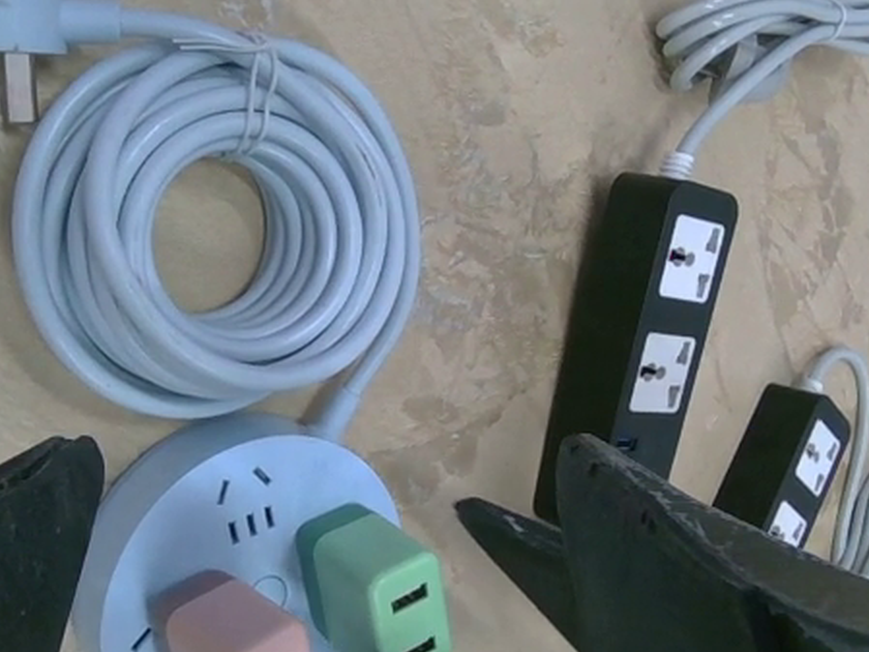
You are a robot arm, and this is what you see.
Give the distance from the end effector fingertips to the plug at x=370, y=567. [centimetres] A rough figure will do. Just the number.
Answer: 10
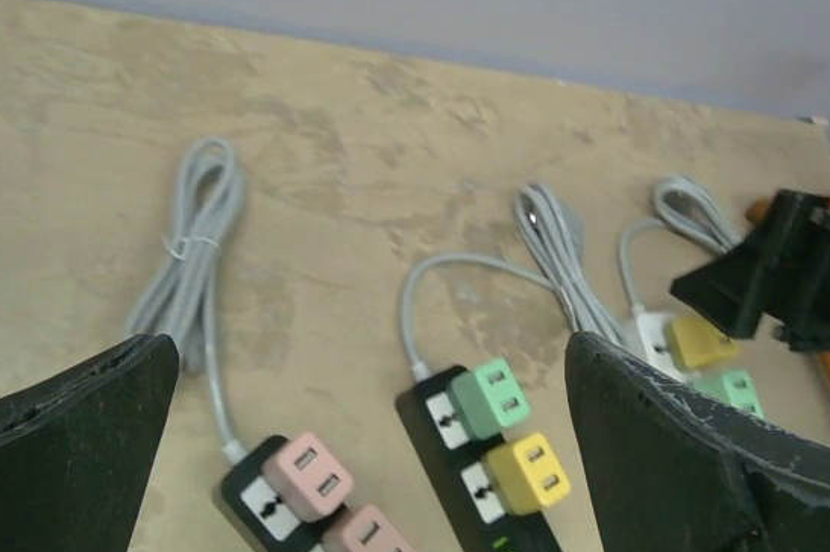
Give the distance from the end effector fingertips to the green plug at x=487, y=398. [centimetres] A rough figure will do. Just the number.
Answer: 26
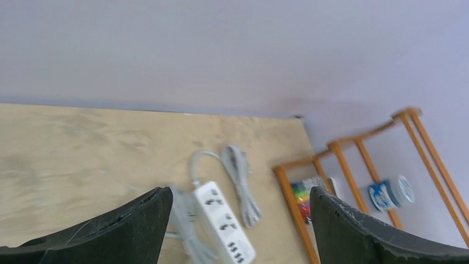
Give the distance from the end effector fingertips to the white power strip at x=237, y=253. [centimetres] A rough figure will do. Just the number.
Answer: 34
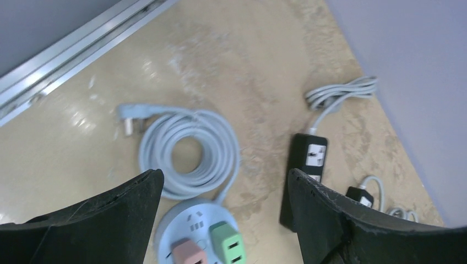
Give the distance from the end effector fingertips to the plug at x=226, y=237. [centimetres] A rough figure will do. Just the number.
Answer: 15
